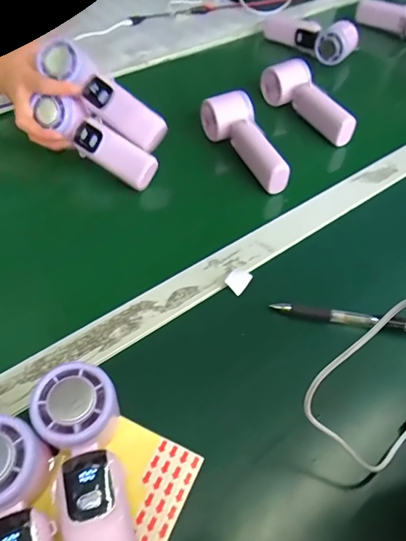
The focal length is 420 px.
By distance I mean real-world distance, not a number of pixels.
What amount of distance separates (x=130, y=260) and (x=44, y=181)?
0.169 metres

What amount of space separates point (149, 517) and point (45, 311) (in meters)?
0.388

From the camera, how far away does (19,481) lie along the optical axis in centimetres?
26.4

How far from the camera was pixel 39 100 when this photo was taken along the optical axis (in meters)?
0.507

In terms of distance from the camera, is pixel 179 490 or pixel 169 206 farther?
pixel 169 206

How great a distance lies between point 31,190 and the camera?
24.09 inches

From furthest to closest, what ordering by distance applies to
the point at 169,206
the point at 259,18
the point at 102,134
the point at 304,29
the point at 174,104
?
the point at 259,18
the point at 304,29
the point at 174,104
the point at 169,206
the point at 102,134

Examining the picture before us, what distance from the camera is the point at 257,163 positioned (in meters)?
0.513

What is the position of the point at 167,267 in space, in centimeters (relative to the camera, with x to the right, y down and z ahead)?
(-5.1, -0.5, 61.2)

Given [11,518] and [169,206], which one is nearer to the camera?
[11,518]

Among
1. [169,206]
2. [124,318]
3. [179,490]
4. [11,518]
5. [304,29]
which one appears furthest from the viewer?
[304,29]

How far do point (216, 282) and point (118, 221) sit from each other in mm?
245

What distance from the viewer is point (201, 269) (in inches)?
17.14

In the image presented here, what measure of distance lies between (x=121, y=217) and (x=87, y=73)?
19.0cm

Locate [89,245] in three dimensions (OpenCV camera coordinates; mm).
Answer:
(-165, -36, 617)

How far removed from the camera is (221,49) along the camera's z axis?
734 millimetres

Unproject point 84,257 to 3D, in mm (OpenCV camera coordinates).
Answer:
(-172, -20, 619)

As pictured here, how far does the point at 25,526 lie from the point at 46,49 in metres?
0.483

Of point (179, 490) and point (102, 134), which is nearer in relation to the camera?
point (179, 490)

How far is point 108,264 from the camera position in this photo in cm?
61.9

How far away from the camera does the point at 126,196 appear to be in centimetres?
60.0

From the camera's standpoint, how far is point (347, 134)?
1.845ft

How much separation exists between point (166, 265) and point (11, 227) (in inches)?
8.91
